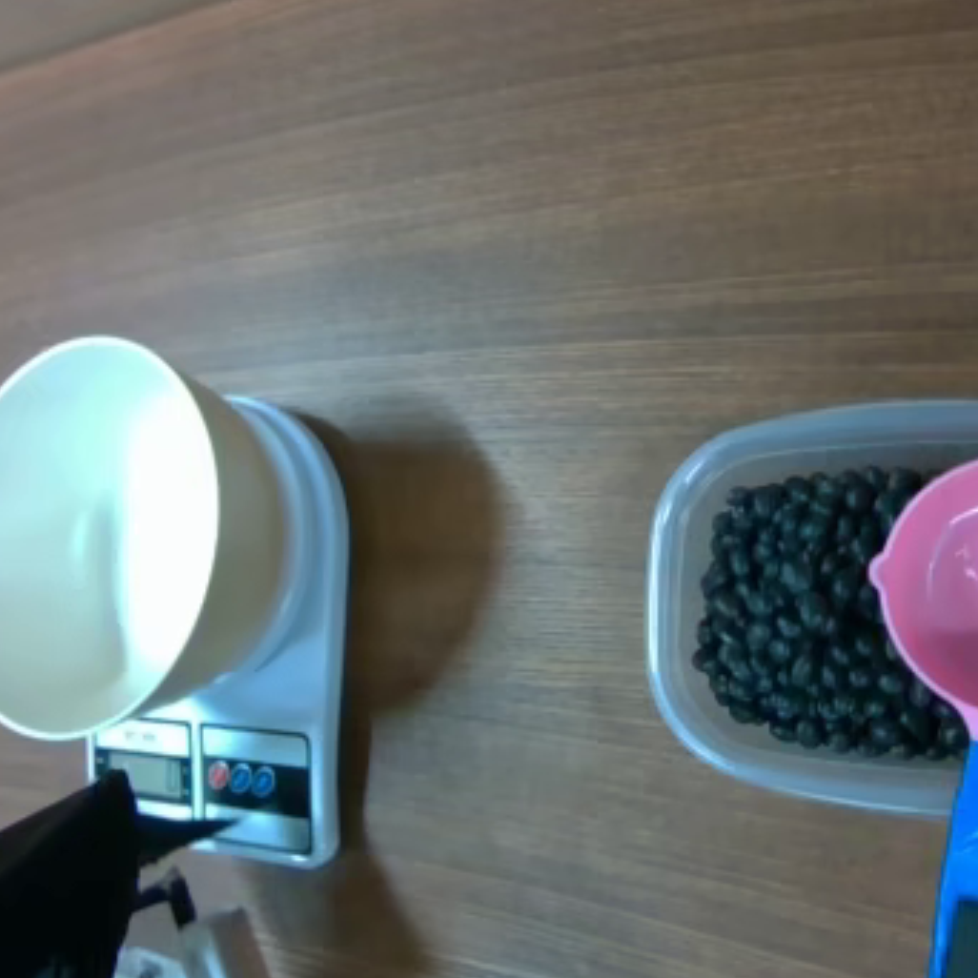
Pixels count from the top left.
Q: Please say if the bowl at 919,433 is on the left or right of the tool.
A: Right.
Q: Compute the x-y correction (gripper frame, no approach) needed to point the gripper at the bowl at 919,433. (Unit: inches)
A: Right by 4.0 in and down by 1.2 in.
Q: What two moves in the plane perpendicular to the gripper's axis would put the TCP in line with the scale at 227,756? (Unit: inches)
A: Left by 6.8 in and down by 8.7 in.
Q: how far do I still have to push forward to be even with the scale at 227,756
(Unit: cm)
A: ~27.3 cm.
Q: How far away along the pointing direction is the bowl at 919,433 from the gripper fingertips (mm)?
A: ~199 mm.
